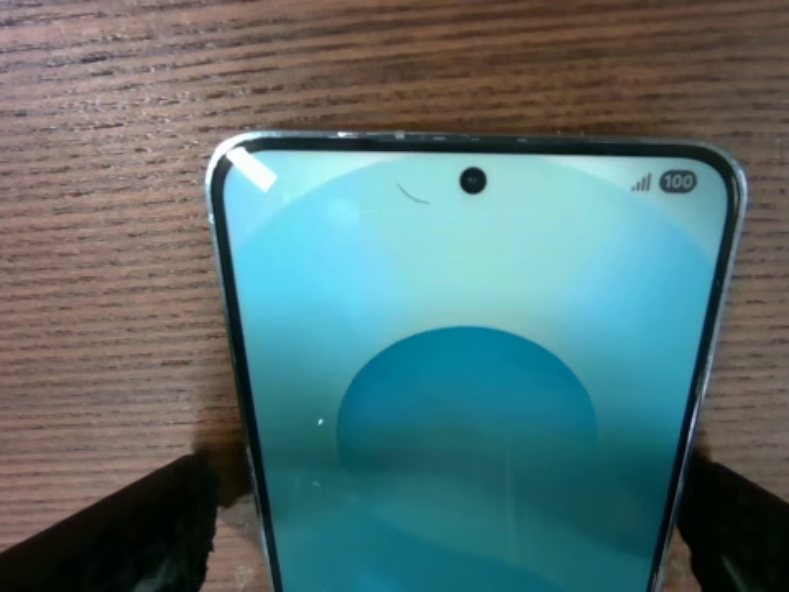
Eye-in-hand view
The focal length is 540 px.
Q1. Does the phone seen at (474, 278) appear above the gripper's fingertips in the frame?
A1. Yes.

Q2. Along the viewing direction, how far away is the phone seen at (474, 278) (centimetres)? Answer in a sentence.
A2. The camera is separated from the phone seen at (474, 278) by 7.4 cm.

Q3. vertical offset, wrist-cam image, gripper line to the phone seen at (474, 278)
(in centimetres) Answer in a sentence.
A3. In the eye-in-hand camera, the up/down gap between the gripper's aim and the phone seen at (474, 278) is 4.2 cm up.

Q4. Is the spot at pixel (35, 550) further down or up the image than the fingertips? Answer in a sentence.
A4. In the image, the spot at pixel (35, 550) appears further down.

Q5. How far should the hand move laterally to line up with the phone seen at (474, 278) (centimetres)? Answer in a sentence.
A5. The side offset from the fingertips to the phone seen at (474, 278) works out to 0.3 cm right.

